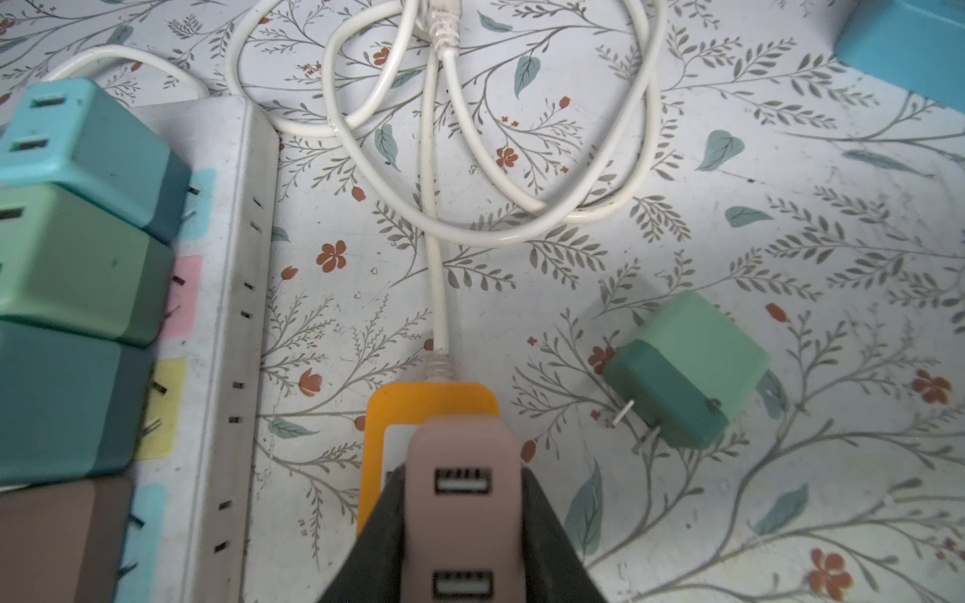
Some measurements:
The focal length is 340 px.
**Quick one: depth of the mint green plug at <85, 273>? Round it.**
Approximately 11 cm

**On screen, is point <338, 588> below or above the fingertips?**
Below

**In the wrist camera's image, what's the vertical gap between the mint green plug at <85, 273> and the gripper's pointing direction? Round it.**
Up 4 cm

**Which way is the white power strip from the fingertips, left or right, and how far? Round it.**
Left 10 cm

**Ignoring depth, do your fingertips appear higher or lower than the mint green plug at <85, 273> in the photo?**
Lower

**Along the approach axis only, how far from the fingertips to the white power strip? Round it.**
Approximately 2 cm

